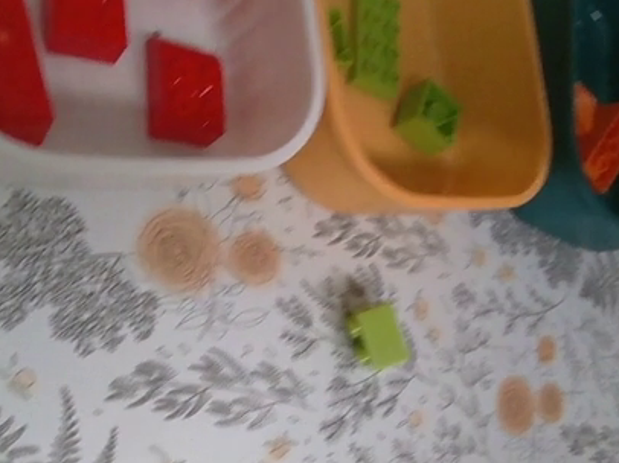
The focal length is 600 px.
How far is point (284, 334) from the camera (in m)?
0.311
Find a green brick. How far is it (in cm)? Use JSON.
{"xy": [375, 73], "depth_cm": 34.7}
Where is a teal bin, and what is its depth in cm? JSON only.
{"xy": [609, 8], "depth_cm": 49.6}
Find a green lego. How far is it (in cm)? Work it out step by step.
Location: (426, 122)
Opposite edges: (404, 95), (452, 142)
Apparent size = √((452 - 404)² + (142 - 95)²) = 67 px
True size ≈ 4.1 cm
Depth = focal length × true size / apparent size = 600 × 4.1 / 67 = 36.7 cm
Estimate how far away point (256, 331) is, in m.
0.302
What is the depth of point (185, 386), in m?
0.278
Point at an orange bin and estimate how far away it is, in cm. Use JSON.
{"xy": [467, 15], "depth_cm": 37.7}
